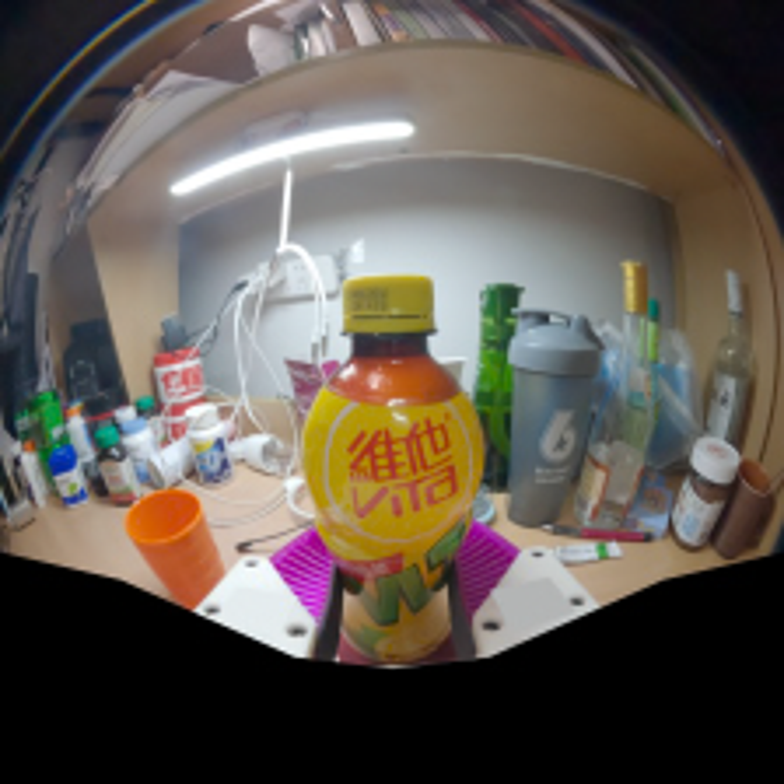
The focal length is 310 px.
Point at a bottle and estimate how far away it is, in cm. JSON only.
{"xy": [390, 456], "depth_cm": 7.0}
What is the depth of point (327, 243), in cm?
53.4
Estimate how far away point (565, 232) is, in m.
0.442
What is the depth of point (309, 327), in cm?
58.7
